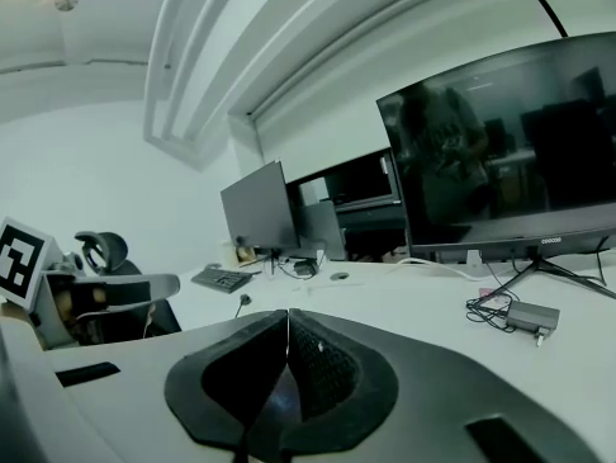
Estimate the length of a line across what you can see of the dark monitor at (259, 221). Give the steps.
Physical span ≈ 34.1 cm
Endpoints: (249, 175), (266, 247)
Span in pixels = √((266 − 249)² + (247 − 175)²) = 74 px
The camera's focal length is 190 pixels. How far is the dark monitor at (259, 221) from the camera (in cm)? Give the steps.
Distance from the camera = focal length × physical span / span in pixels = 190 × 34.1 / 74 = 87.6 cm
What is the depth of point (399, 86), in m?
0.613
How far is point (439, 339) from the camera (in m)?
0.244
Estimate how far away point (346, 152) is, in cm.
87.3
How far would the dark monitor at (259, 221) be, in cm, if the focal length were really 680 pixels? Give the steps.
Distance from the camera = focal length × physical span / span in pixels = 680 × 34.1 / 74 = 313.4 cm
